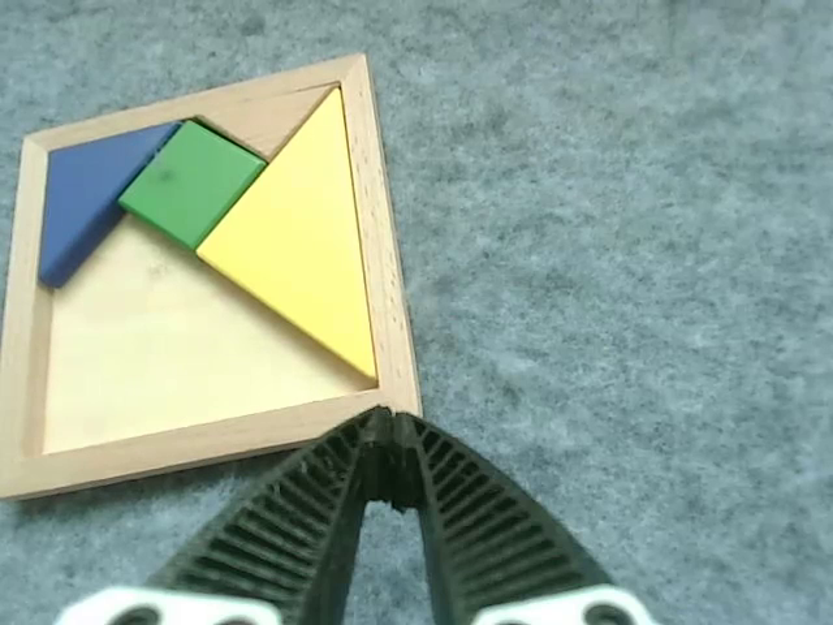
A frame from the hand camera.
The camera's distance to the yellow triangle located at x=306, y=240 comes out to 167mm.
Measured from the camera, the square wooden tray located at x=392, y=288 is 159mm away.
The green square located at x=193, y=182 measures 34mm across.
